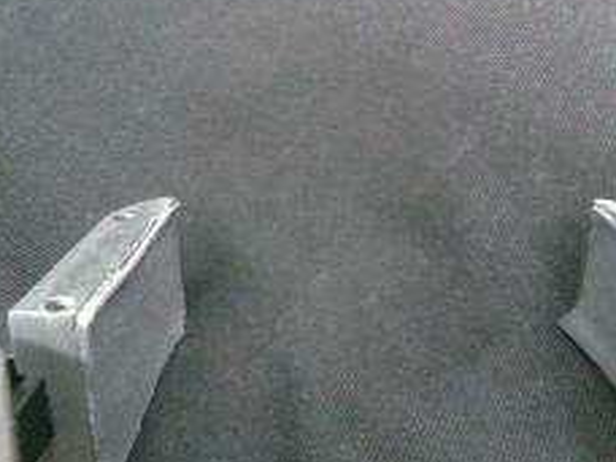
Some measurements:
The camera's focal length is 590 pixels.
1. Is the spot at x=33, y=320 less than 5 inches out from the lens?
yep
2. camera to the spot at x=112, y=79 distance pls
about 5.9 inches
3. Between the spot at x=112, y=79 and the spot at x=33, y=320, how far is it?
about 3.8 inches
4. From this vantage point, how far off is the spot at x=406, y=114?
about 5.5 inches
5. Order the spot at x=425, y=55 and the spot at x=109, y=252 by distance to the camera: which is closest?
the spot at x=109, y=252
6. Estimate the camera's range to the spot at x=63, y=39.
about 6.2 inches
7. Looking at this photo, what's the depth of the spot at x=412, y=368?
about 4.0 inches
